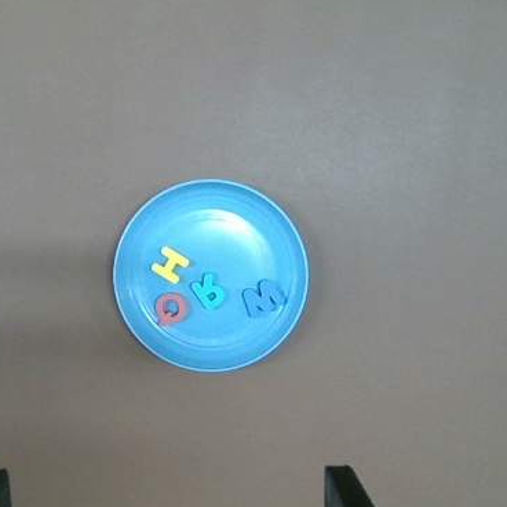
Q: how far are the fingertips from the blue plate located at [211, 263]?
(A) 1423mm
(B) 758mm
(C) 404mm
(C)
